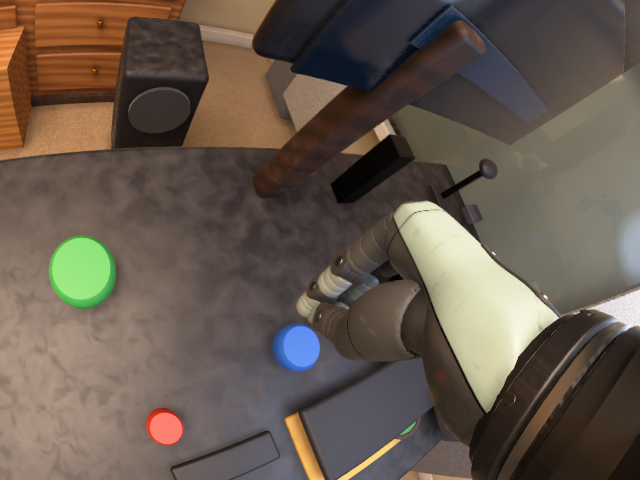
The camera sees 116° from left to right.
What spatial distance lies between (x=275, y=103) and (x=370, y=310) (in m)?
1.928

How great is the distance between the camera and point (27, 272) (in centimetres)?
29.9

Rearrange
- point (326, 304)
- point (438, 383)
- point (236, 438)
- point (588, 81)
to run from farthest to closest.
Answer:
point (588, 81) > point (236, 438) > point (326, 304) > point (438, 383)

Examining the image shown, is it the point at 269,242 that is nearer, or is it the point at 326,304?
the point at 326,304

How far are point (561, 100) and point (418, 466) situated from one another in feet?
5.256

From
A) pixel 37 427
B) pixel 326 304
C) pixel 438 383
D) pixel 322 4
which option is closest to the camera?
pixel 438 383

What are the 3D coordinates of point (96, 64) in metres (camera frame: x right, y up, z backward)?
(-0.956, 0.750, -0.973)

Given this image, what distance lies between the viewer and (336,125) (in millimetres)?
384

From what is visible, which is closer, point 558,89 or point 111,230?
point 111,230

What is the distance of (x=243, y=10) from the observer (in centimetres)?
163.5

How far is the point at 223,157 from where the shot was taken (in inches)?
21.80

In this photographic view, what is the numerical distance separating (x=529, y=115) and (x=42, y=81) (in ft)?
5.642

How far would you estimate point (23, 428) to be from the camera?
8.70 inches

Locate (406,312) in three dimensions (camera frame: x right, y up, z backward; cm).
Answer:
(2.7, -2.3, -9.6)

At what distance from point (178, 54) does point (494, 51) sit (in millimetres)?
843

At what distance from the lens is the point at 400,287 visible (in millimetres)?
101

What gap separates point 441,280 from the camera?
0.294 ft

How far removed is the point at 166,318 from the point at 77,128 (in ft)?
4.138

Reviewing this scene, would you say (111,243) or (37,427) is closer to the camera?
(37,427)

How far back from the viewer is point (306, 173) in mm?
506

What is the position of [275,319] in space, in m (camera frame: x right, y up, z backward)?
(-0.071, -0.127, -0.495)

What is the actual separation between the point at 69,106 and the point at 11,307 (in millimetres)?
1322

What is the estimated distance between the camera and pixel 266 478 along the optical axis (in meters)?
0.376
